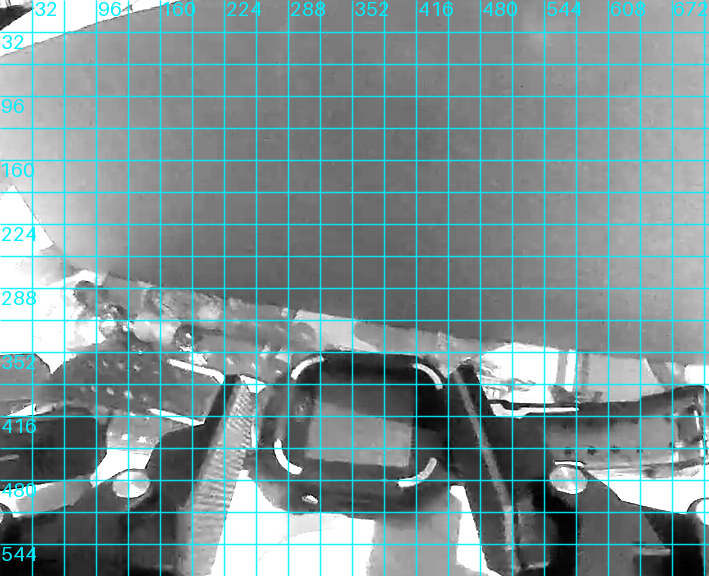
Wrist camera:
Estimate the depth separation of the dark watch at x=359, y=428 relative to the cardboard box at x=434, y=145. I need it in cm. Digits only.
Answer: 2.7
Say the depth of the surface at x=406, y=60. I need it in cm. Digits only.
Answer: 8.8
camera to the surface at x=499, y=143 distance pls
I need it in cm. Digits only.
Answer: 9.7
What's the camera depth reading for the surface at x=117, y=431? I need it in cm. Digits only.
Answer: 15.8
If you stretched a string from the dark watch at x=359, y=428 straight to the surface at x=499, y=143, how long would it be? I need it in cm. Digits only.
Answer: 7.8
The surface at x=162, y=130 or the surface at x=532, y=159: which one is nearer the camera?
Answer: surface at x=532, y=159
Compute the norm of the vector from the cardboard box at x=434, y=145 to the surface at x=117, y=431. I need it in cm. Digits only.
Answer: 13.8
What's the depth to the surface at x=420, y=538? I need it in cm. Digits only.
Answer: 12.0
